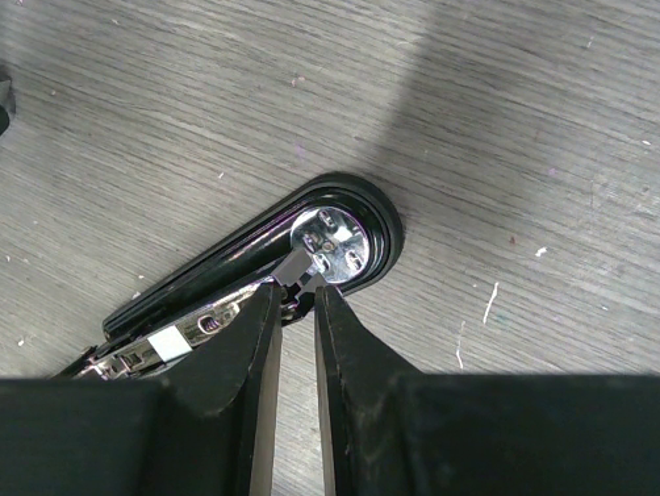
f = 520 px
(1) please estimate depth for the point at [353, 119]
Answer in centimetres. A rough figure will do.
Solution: It's about 16 centimetres away.
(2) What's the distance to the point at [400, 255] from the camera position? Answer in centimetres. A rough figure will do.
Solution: 18 centimetres or so.
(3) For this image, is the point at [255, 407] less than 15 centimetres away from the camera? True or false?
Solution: true
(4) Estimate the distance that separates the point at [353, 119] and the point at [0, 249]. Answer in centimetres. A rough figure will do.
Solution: ~20 centimetres
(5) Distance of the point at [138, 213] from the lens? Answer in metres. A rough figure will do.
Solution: It's 0.21 metres away.
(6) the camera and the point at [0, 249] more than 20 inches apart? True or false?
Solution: false
